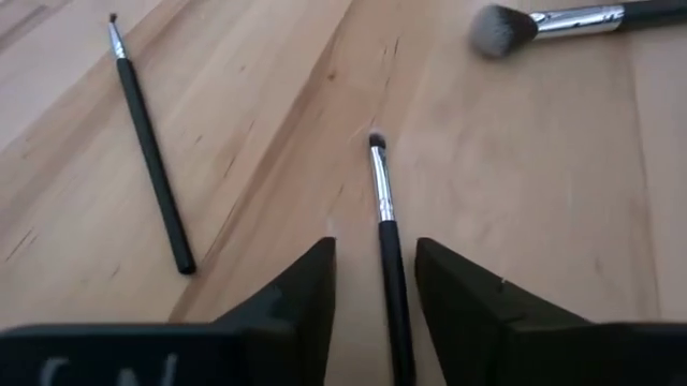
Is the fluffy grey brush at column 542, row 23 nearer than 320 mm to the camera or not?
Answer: yes
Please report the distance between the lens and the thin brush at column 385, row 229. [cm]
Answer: 10.3 cm
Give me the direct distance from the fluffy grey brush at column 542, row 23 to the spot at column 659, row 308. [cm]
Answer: 11.6 cm
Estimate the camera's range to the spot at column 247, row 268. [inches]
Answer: 4.0 in
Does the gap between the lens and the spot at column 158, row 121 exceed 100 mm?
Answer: yes
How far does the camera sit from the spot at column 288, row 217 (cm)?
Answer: 10.7 cm
